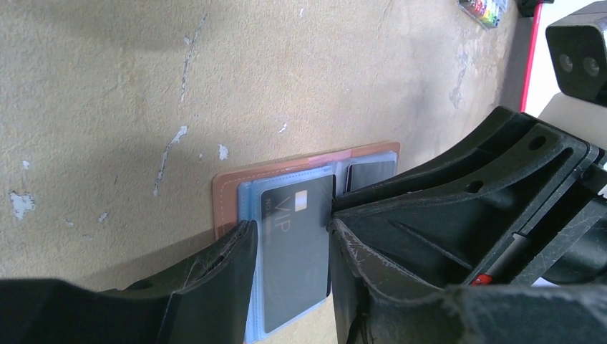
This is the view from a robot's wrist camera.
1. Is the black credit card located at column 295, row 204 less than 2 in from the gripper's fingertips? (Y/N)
Y.
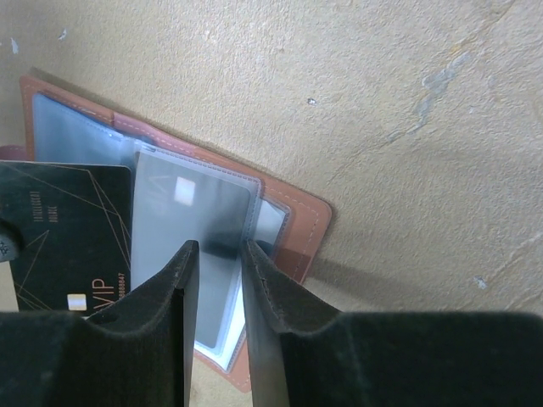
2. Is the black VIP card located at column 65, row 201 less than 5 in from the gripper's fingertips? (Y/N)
Y.
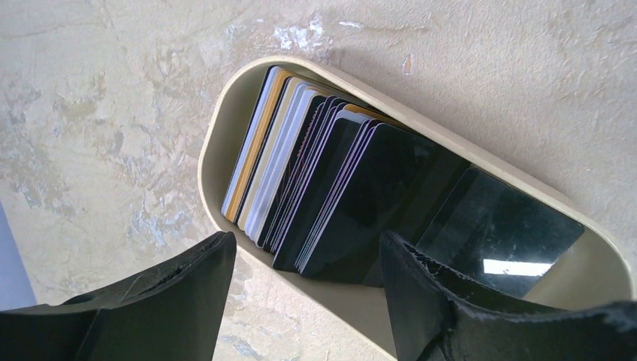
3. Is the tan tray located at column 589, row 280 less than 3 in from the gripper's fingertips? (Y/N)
N.
